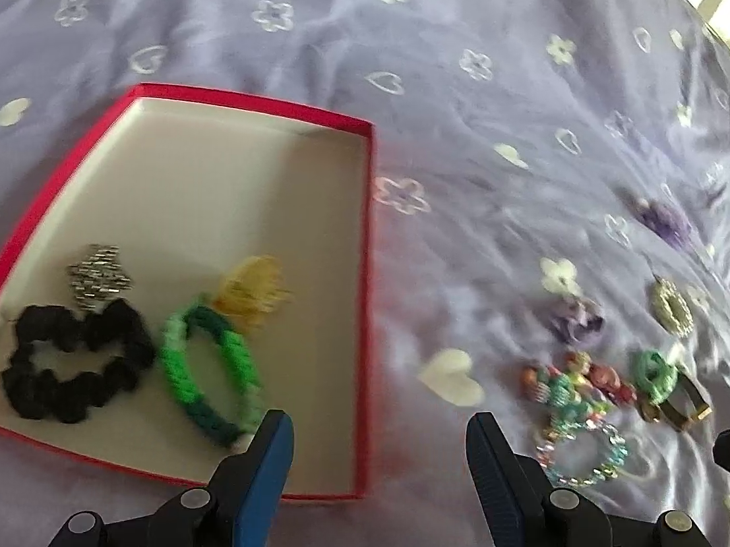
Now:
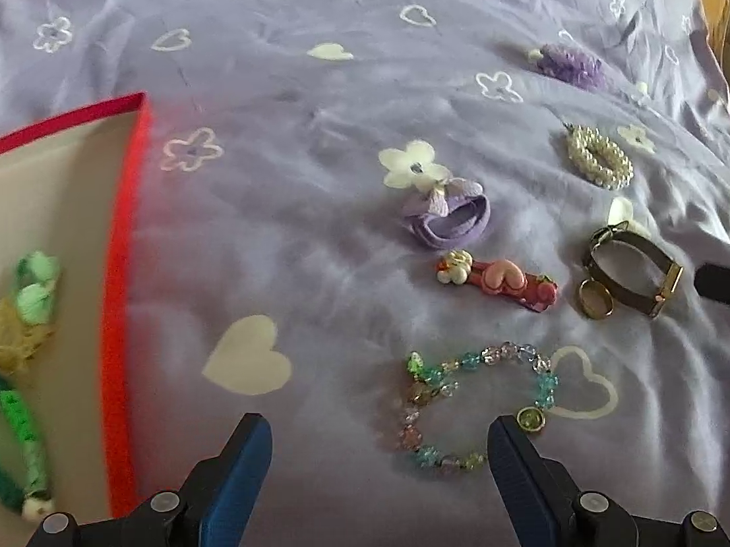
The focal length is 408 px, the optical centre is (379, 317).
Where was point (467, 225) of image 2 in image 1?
[590, 335]
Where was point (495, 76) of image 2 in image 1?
[617, 219]
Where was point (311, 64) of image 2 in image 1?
[499, 162]
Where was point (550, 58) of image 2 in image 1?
[655, 214]
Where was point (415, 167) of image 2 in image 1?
[562, 279]
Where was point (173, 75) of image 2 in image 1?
[388, 117]
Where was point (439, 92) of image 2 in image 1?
[581, 223]
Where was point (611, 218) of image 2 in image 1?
[670, 357]
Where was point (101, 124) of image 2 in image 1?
[321, 131]
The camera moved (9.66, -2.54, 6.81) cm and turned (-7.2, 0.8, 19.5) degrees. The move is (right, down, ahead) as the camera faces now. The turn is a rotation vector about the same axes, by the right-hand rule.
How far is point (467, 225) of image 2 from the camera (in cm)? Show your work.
In image 1: (590, 335)
Lens distortion: too large to triangulate
Estimated depth: about 20.2 cm
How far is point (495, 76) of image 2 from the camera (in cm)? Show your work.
In image 1: (617, 219)
Lens distortion: too large to triangulate
Estimated depth: about 30.5 cm
